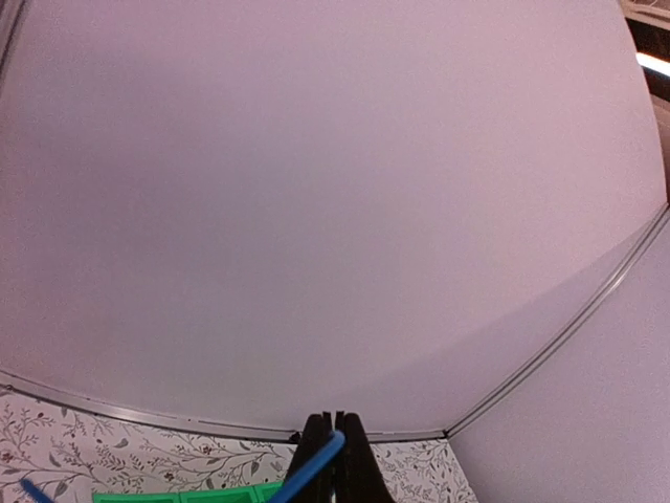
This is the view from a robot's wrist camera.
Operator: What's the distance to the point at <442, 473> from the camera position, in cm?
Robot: 80.3 cm
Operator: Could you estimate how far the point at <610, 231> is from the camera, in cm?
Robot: 61.0 cm
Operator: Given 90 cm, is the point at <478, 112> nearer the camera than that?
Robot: Yes
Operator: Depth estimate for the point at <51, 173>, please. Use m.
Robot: 0.270 m
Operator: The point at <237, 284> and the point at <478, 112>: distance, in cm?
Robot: 34.7 cm
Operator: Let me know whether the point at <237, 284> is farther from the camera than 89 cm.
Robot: No
